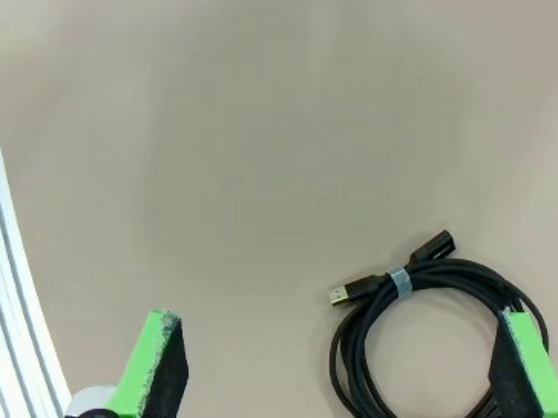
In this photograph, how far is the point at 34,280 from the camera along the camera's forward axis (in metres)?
0.385

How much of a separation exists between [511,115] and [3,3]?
1.557ft

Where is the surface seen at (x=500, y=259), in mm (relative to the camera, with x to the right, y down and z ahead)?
(158, 37, 377)

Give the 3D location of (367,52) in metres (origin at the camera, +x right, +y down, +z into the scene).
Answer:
(0.070, -0.126, 0.433)

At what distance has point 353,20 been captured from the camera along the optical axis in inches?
17.49

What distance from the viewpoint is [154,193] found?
0.402 metres

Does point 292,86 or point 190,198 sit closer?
point 190,198

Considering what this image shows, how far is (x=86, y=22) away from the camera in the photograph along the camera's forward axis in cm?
45.6

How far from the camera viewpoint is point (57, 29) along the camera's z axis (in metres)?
0.455

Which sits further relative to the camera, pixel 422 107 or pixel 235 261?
pixel 422 107

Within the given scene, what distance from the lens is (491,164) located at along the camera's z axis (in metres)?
0.400

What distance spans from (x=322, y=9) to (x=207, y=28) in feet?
0.322

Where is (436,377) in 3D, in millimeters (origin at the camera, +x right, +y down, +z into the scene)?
(105, 115, 354)

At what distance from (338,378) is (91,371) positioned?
6.70 inches

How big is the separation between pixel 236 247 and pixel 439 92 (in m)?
0.198

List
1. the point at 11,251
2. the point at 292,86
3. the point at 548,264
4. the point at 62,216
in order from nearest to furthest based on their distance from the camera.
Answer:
1. the point at 548,264
2. the point at 62,216
3. the point at 292,86
4. the point at 11,251

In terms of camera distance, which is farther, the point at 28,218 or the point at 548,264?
the point at 28,218

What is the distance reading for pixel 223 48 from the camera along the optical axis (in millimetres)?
440

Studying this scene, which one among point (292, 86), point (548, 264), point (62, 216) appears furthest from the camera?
point (292, 86)

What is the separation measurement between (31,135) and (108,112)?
0.069m

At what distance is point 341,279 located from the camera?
14.89 inches

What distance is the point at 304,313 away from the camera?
372 millimetres

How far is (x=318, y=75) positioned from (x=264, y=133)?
65 millimetres
